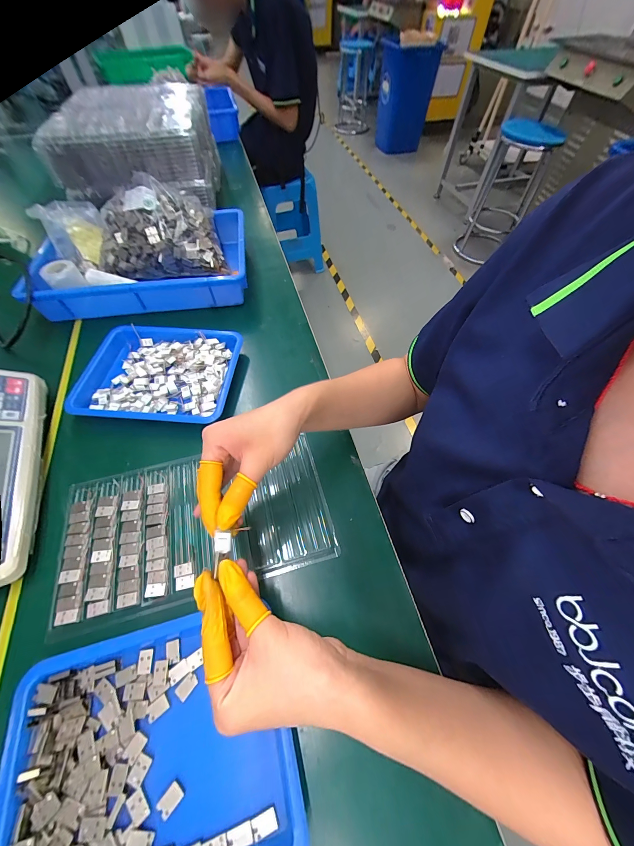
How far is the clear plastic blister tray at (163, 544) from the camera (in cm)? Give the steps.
Opposite edges: (54, 589), (332, 518)
Physical size ≈ 33.1 cm
Size in pixels = √((332 − 54)² + (589 − 518)²) = 287 px
Focal length ≈ 300 px
Depth = focal length × physical size / size in pixels = 300 × 33.1 / 287 = 34.6 cm
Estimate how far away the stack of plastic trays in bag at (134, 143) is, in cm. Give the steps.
Opposite edges: (32, 145), (217, 148)
Physical size ≈ 43.0 cm
Size in pixels = √((217 − 32)² + (148 − 145)²) = 185 px
Depth = focal length × physical size / size in pixels = 300 × 43.0 / 185 = 69.7 cm
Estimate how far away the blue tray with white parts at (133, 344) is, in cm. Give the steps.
Opposite edges: (84, 369), (233, 378)
Physical size ≈ 22.1 cm
Size in pixels = √((233 − 84)² + (378 − 369)²) = 149 px
Depth = focal length × physical size / size in pixels = 300 × 22.1 / 149 = 44.5 cm
